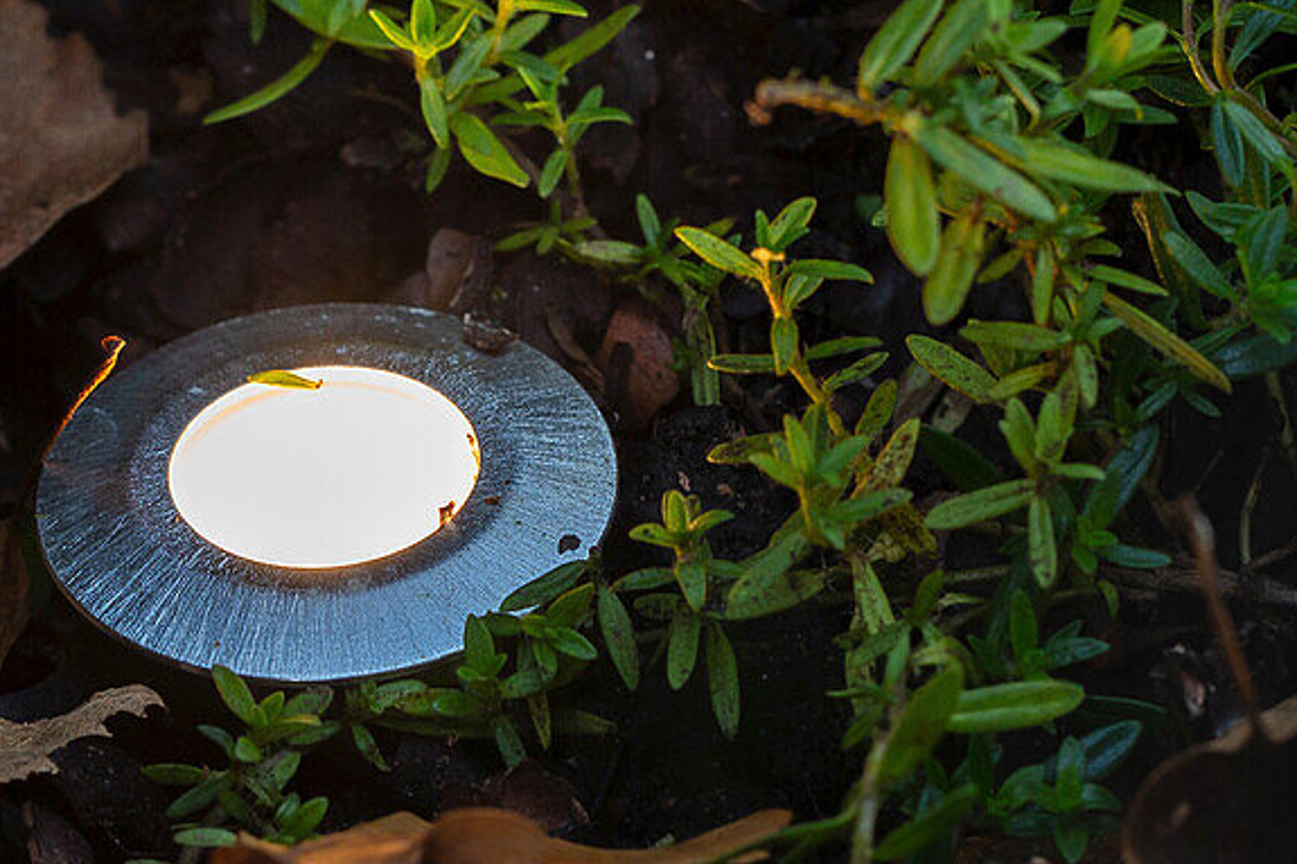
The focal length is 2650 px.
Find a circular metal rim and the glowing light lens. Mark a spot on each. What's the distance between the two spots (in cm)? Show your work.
Circular metal rim: at (316, 607), depth ≈ 27.7 cm
Glowing light lens: at (323, 468), depth ≈ 30.0 cm
Offset across the image ≈ 1.3 cm
Depth offset = 30.0 − 27.7 = 2.3 cm
Distance = √(offset across the image² + depth offset²) = √(1.3² + 2.3²) = 2.6 cm
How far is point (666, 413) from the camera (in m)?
0.307
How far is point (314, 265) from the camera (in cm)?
34.0
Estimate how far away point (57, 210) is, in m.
0.332
